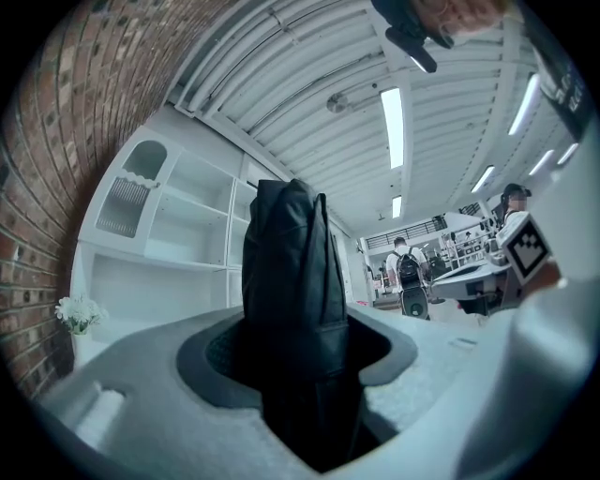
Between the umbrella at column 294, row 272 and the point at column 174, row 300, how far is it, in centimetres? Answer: About 97.9 cm
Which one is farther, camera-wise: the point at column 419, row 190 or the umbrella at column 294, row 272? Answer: The point at column 419, row 190
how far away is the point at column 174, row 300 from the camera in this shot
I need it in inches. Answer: About 24.7 in
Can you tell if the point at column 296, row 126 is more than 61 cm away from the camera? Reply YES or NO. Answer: YES
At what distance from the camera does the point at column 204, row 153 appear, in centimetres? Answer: About 106.8 cm
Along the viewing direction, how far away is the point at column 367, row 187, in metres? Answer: About 2.689 m
